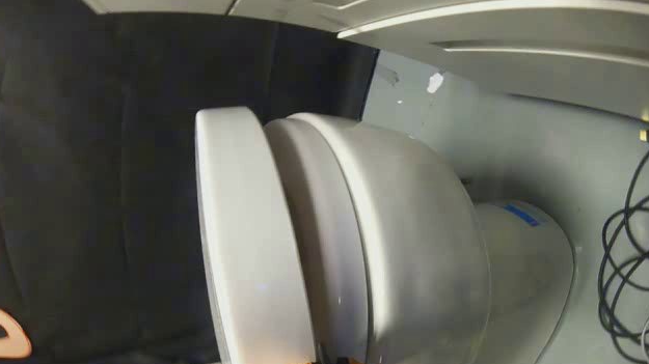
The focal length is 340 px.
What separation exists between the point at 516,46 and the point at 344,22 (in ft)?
0.550

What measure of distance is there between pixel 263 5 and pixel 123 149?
74.9cm

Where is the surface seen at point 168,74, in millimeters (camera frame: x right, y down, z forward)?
(-421, -355, 803)

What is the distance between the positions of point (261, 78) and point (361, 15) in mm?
713

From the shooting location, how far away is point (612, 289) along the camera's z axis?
0.840 feet

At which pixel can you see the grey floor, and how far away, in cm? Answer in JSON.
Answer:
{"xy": [548, 161], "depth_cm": 38.6}

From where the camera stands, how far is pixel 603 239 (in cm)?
28.8

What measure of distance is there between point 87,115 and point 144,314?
2.732 ft

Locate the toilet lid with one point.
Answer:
[249, 254]

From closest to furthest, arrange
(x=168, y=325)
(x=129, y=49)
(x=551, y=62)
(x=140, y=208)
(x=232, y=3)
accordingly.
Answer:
(x=551, y=62) < (x=232, y=3) < (x=129, y=49) < (x=140, y=208) < (x=168, y=325)

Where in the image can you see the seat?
(321, 244)

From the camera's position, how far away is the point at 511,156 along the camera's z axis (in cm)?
44.8

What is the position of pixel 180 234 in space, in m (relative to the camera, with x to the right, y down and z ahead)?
(-0.467, 0.183, 0.997)

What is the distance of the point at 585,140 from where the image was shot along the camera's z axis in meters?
0.333

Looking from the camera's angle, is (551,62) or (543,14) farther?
(551,62)

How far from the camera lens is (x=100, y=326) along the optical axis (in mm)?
939

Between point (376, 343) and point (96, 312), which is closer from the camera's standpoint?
point (376, 343)

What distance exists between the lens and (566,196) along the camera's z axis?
1.165ft

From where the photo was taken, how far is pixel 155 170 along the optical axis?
884mm

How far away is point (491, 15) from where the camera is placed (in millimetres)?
163
